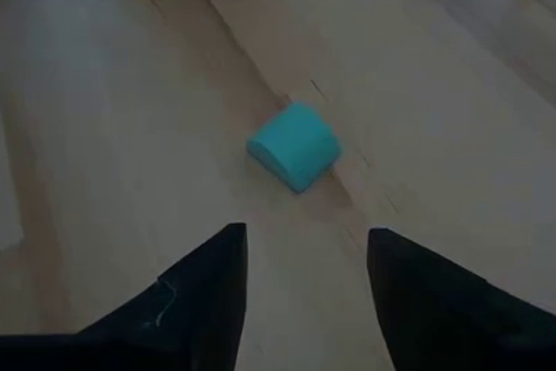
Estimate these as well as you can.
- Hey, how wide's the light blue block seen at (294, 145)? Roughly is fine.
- 34 millimetres
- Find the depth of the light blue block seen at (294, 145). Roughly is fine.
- 200 millimetres
